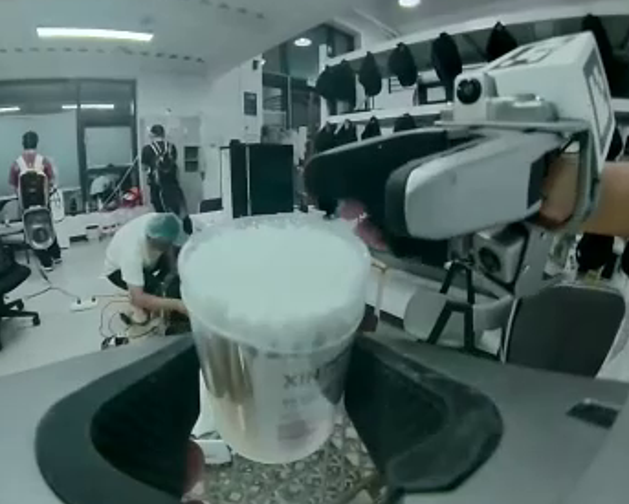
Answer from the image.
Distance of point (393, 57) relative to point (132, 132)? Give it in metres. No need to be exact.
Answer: 4.29 metres
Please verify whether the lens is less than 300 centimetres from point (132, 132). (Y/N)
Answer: N
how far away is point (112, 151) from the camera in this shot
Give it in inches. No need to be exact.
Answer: 140 inches
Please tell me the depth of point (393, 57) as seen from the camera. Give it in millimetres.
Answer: 1364 millimetres
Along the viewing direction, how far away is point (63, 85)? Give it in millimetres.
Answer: 2675 millimetres
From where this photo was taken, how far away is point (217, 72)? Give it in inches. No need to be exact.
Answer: 158 inches
